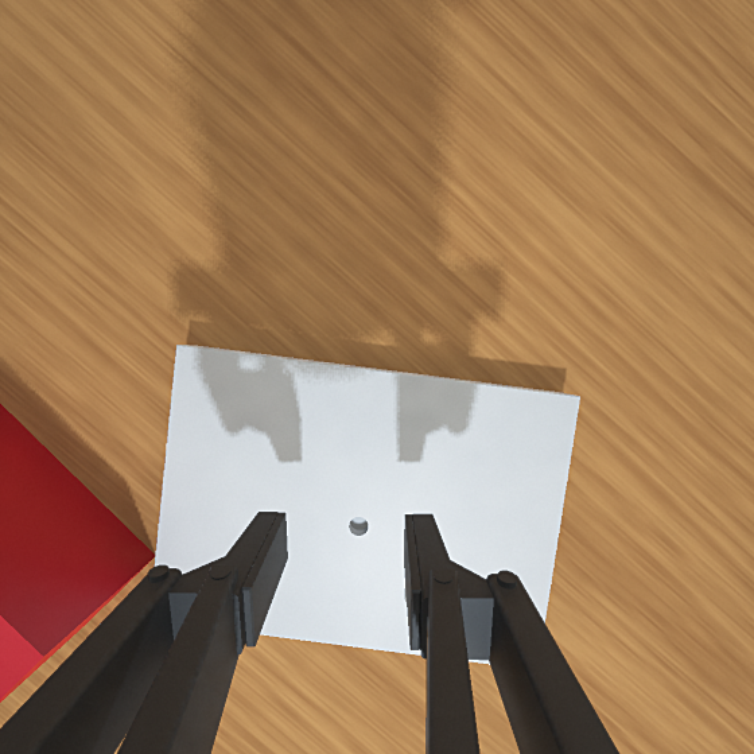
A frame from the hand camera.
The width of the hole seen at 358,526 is 0.8 cm.
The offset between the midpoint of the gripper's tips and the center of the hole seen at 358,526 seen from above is 1.4 cm.
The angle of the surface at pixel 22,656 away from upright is 90 deg.
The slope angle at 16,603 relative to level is 90 deg.
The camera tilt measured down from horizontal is 87 deg.
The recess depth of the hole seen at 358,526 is 0.6 cm.
